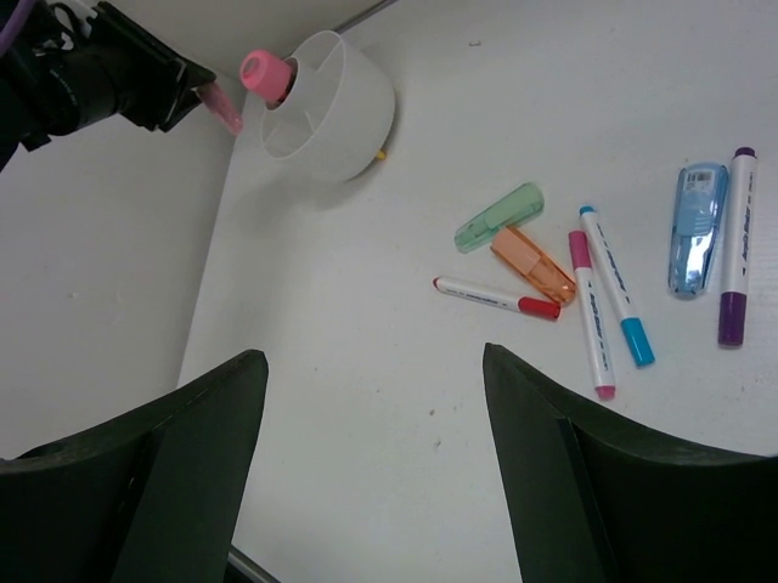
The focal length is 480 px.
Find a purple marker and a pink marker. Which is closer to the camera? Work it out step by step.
Purple marker: at (734, 247), depth ≈ 28.5 cm
Pink marker: at (591, 313), depth ≈ 33.7 cm
Depths: 28.5 < 33.7
Closer: purple marker
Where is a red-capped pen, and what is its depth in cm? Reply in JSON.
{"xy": [496, 295], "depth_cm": 39.3}
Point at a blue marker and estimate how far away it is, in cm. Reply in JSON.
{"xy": [615, 301], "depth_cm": 32.9}
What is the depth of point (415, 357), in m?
0.447
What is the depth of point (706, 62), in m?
0.327
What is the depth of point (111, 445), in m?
0.076
